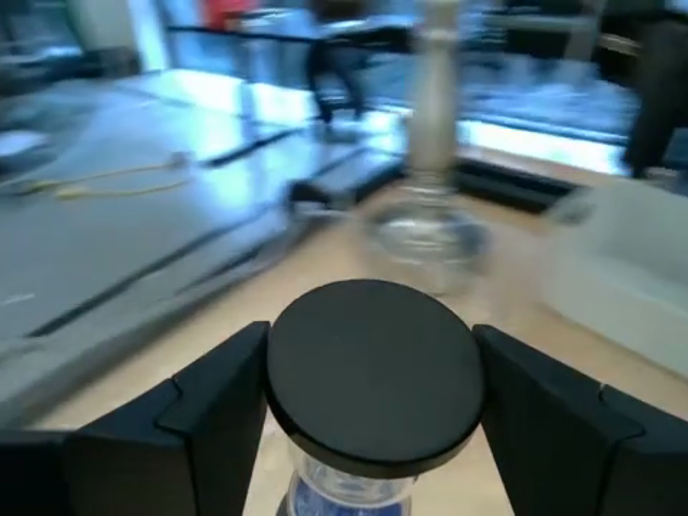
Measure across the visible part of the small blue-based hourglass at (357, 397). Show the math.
Physical size ≈ 4.3 cm
Endpoints: (267, 397), (485, 397)
Size in the image = 485 - 267 = 218 px
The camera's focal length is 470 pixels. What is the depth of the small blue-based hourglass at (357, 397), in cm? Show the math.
Distance = focal length · physical size / size in the image = 470 · 4.3 / 218 = 9.3 cm
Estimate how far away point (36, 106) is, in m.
3.650
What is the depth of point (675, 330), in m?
0.333
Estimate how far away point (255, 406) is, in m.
0.090
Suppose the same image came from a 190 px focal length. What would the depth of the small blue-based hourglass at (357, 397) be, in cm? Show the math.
Distance = focal length · physical size / size in the image = 190 · 4.3 / 218 = 3.7 cm
